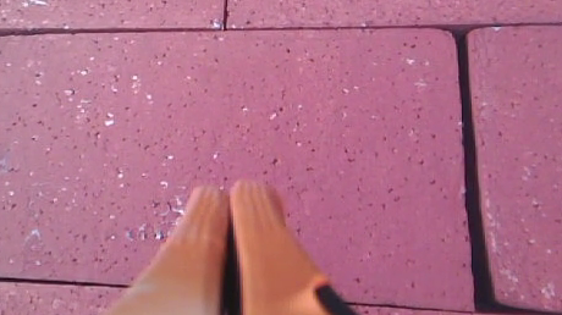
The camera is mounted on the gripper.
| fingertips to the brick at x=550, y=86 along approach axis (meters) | 0.132 |
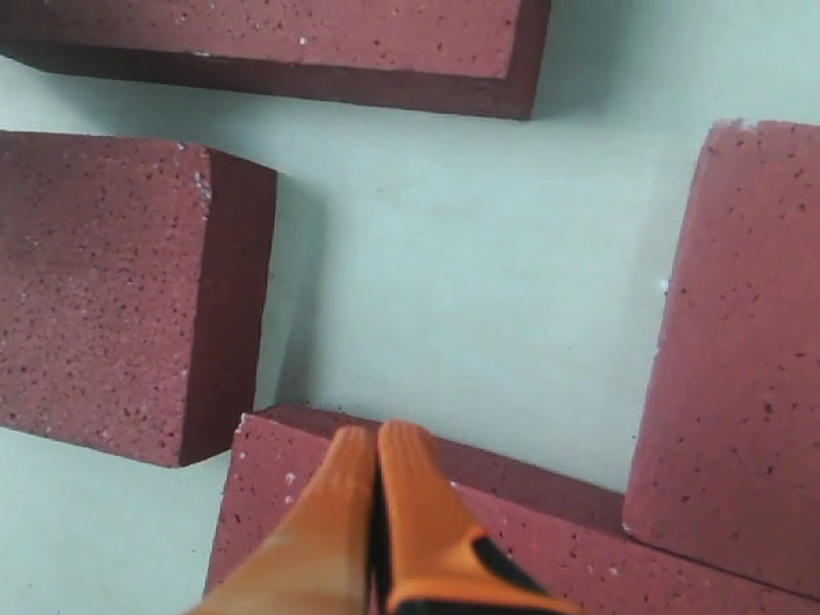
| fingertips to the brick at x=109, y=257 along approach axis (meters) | 0.142 |
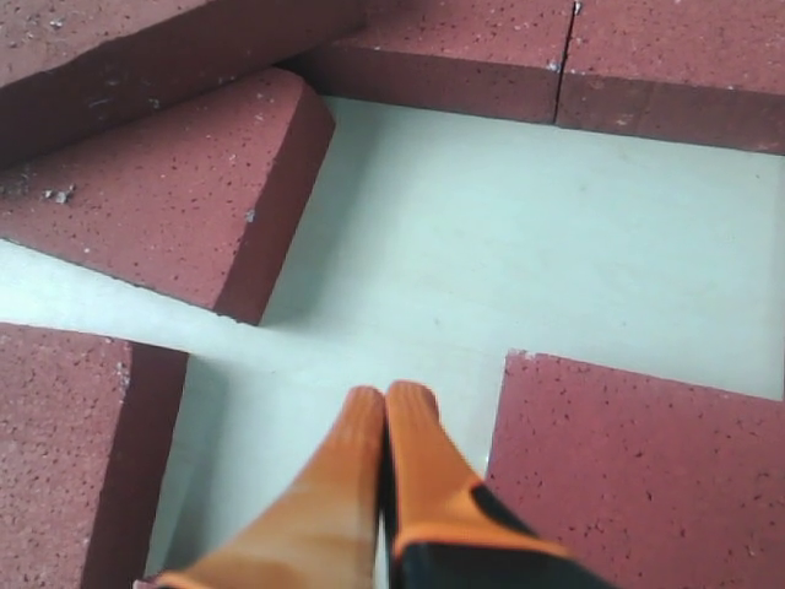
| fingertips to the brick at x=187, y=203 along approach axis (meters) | 0.173 |
